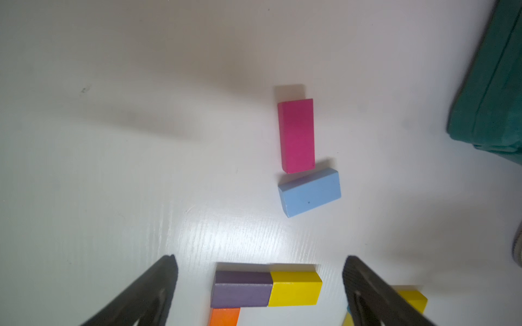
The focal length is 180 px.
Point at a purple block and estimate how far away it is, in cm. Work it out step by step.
Location: (240, 289)
Edge pixels: (212, 289), (271, 291)
Size in pixels = √((271 − 212)² + (291 − 289)²) = 59 px
Real size ≈ 6.0 cm
Distance from the camera = focal length × real size ÷ size in pixels = 180 × 6.0 ÷ 59 = 18.3 cm
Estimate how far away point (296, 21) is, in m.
0.16
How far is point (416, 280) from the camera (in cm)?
27.1
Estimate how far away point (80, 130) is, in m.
0.14
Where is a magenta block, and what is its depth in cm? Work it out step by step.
Location: (296, 111)
Edge pixels: (295, 100), (300, 171)
Size in pixels = √((300 − 295)² + (171 − 100)²) = 71 px
Real size ≈ 6.0 cm
Distance from the camera = focal length × real size ÷ size in pixels = 180 × 6.0 ÷ 71 = 15.2 cm
